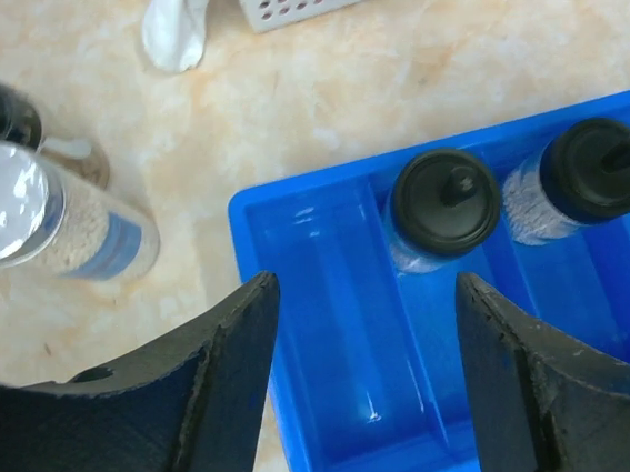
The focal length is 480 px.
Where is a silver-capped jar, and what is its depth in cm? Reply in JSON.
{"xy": [12, 213], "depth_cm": 21.8}
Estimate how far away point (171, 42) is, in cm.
36.1
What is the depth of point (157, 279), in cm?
36.3
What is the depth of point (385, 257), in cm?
33.5
